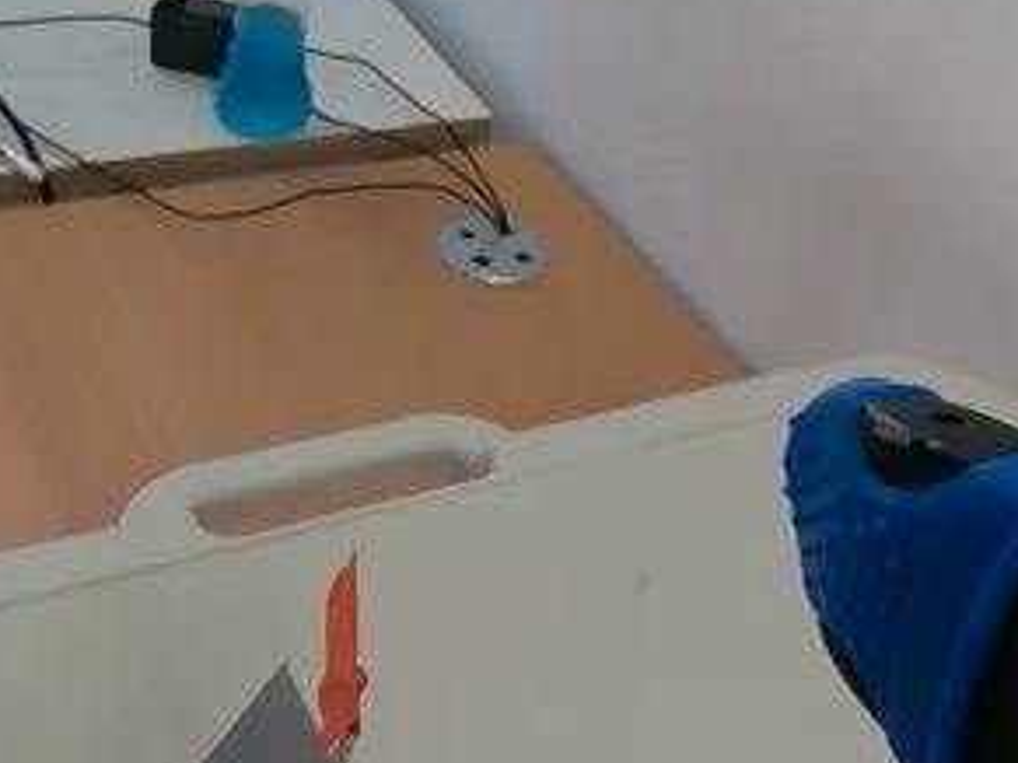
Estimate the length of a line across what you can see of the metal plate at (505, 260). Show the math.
Physical size: about 6.9 cm
Edge pixels: (443, 238), (544, 265)
Apparent size = sqrt((544 - 443)^2 + (265 - 238)^2) = 105 px
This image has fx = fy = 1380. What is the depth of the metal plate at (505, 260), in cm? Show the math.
Distance = focal length * physical size / apparent size = 1380 * 6.9 / 105 = 90.7 cm
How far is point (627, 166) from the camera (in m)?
0.937
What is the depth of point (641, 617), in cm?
40.9
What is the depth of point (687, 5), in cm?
84.8
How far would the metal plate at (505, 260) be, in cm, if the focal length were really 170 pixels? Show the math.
Distance = focal length * physical size / apparent size = 170 * 6.9 / 105 = 11.2 cm
